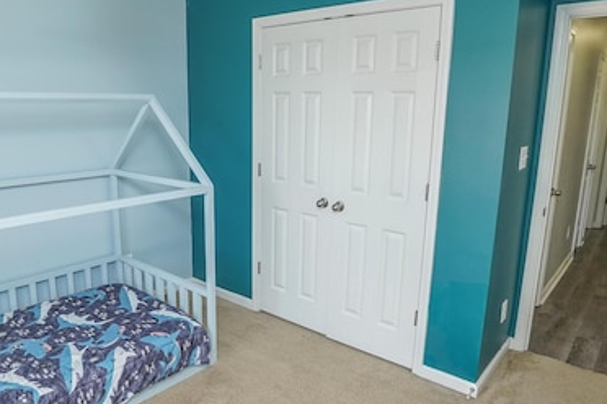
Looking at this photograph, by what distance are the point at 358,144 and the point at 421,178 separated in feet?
1.40

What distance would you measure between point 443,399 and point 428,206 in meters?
1.02

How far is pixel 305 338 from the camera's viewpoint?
121 inches

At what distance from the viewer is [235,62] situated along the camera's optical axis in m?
3.20

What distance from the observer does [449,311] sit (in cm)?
255

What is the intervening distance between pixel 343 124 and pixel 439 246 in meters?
0.88

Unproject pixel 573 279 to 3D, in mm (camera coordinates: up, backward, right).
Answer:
(-690, -4319, 2381)

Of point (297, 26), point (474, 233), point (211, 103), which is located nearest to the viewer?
point (474, 233)

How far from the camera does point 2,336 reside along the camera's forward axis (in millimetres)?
2343

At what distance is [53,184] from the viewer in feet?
9.36

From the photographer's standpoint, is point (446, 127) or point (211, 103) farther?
point (211, 103)

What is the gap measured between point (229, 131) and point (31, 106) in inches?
50.3

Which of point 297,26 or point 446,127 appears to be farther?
point 297,26

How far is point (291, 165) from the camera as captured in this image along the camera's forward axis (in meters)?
3.06

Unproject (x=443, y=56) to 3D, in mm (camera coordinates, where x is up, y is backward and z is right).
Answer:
(724, -2369, 683)

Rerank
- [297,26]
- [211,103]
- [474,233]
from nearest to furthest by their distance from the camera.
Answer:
1. [474,233]
2. [297,26]
3. [211,103]

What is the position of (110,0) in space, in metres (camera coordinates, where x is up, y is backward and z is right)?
(1.32, -2.96, -1.27)

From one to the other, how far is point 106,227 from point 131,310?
0.75 meters

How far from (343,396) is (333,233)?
3.12 feet

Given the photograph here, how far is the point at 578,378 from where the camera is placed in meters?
2.75

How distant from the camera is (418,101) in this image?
248cm

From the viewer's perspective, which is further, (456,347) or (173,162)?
(173,162)

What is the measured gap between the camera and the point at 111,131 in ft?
10.2
